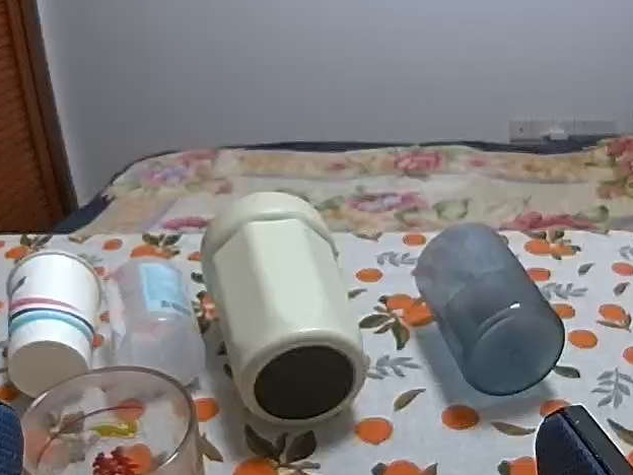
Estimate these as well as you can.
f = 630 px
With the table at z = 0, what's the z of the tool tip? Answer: about 153mm
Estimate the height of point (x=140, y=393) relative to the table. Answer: about 96mm
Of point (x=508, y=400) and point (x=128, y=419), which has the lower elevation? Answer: point (x=508, y=400)
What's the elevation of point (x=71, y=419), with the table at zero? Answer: about 89mm
